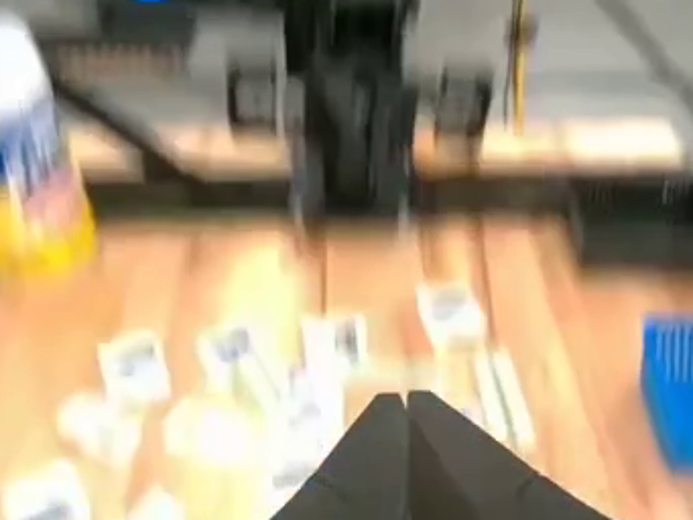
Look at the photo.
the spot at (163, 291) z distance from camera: 612 mm.
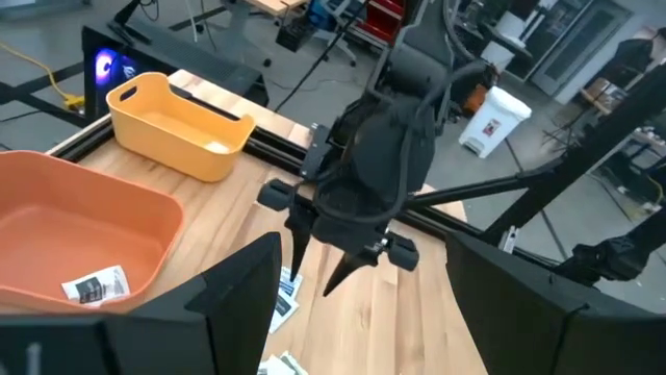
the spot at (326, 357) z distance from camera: 431 mm.
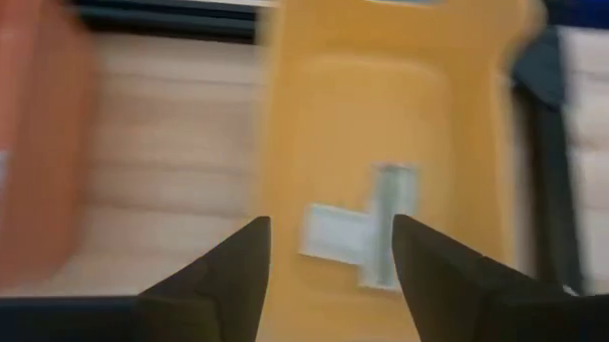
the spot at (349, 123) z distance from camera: 233 mm.
